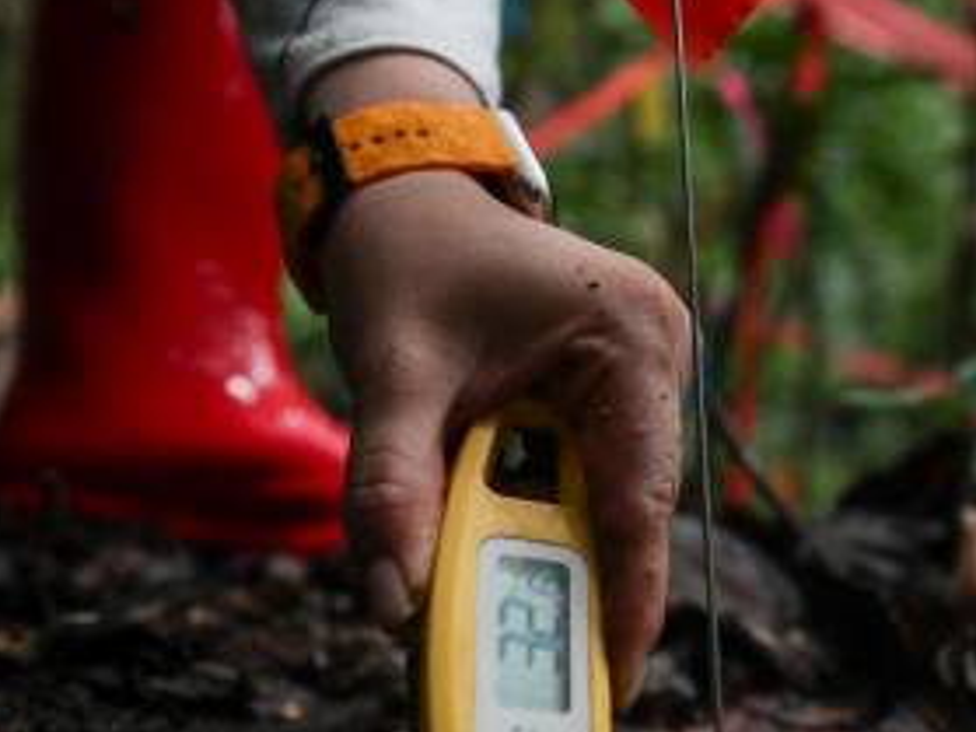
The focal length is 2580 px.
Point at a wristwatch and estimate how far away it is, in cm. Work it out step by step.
Location: (390, 155)
Edge pixels: (281, 197), (526, 134)
Span in pixels = sqrt((526 - 281)^2 + (197 - 134)^2) = 253 px
Physical span: about 7.5 cm
Depth = focal length * physical span / span in pixels = 2580 * 7.5 / 253 = 76.5 cm
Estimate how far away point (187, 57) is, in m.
1.209
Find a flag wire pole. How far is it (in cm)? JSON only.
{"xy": [708, 485], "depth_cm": 69.7}
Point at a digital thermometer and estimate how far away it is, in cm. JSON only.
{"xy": [515, 674], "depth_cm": 68.8}
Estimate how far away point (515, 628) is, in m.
0.694
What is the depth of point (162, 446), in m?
1.142
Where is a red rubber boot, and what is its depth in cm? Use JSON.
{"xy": [155, 243], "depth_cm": 118.3}
